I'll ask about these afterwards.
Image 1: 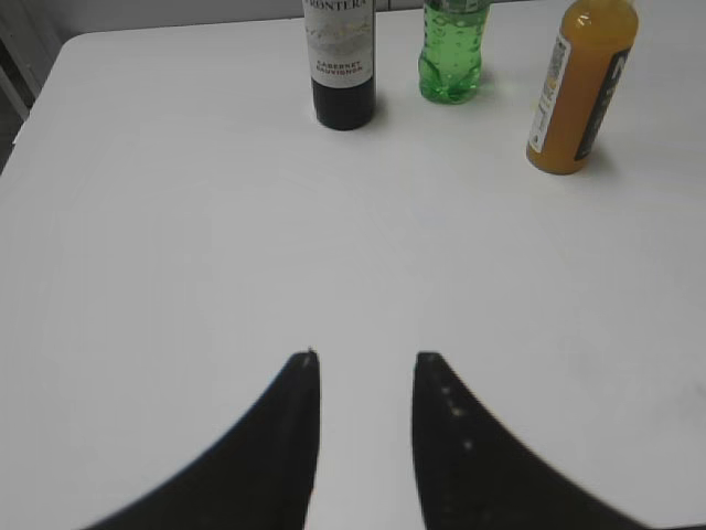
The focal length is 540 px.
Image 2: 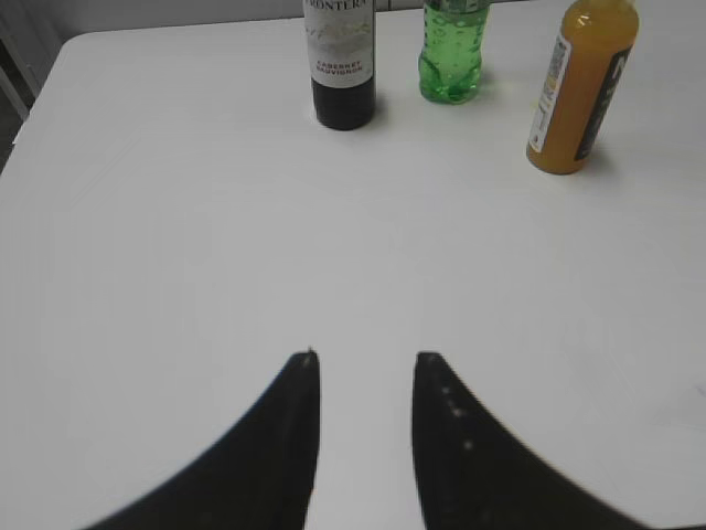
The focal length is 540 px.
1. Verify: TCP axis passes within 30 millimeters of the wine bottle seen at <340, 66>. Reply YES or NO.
NO.
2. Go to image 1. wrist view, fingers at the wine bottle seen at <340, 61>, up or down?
Up.
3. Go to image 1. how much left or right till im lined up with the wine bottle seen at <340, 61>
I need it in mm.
19 millimeters left.
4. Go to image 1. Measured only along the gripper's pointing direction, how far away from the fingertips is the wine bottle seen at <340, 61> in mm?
Roughly 416 millimeters.
